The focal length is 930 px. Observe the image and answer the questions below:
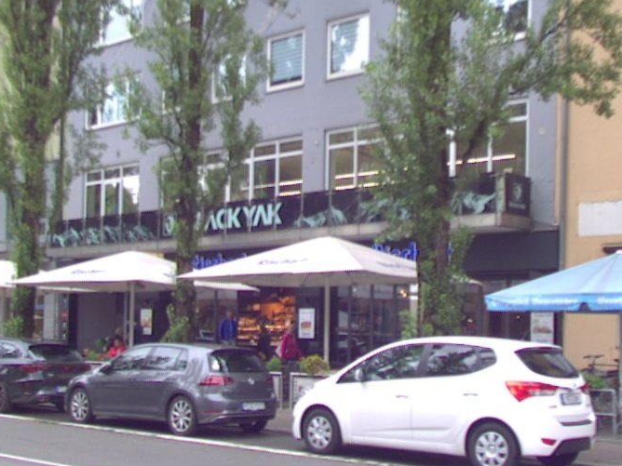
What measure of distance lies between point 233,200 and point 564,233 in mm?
9662

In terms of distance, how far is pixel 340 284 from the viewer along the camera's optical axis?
77.6 ft

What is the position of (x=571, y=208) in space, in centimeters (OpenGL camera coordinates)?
(606, 51, -2195)

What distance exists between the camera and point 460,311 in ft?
57.6

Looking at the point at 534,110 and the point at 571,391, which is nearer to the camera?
the point at 571,391

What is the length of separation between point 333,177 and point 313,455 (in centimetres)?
1604

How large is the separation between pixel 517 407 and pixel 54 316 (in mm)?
27122

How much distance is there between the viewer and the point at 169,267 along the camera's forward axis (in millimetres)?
24731

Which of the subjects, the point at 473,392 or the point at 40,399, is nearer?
the point at 473,392

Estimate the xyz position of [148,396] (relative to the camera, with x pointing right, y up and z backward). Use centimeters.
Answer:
(-258, -254, -1457)

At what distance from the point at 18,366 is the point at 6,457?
22.6 ft

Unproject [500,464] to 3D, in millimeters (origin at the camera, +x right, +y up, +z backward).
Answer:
(2161, -2580, -10494)

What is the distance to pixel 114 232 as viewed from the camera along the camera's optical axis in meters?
30.7

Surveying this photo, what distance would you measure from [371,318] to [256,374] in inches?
455

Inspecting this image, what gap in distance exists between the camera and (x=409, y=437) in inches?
449

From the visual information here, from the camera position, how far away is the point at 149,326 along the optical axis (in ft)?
103

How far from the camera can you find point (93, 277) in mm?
23422

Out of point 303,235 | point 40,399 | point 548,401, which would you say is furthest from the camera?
point 303,235

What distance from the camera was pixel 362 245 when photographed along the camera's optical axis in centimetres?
2113

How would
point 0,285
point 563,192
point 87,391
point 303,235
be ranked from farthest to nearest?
point 0,285, point 303,235, point 563,192, point 87,391

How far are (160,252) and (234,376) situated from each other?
56.3 ft

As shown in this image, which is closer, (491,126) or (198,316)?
(491,126)

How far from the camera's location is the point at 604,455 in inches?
481
